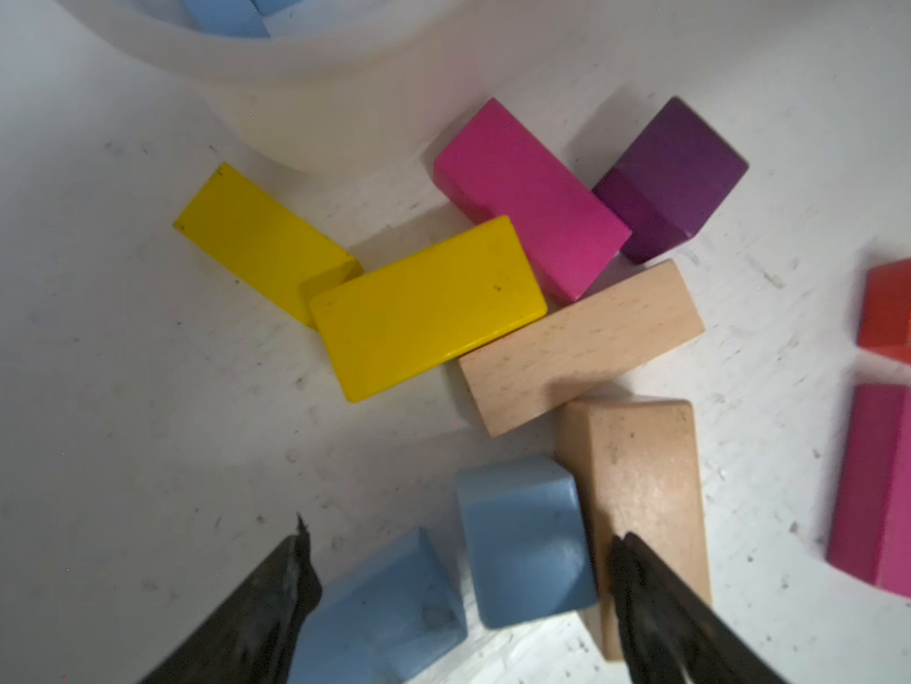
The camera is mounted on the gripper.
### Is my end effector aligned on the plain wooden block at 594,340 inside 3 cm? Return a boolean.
false

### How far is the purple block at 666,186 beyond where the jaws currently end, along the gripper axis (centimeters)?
5.1 cm

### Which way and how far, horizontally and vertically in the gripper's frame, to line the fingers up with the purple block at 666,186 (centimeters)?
right 5.9 cm, then up 7.4 cm

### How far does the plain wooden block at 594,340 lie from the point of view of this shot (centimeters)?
11.6 cm

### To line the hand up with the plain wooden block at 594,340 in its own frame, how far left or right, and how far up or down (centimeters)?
right 4.1 cm, then up 3.4 cm

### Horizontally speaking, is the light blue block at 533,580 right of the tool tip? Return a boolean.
true

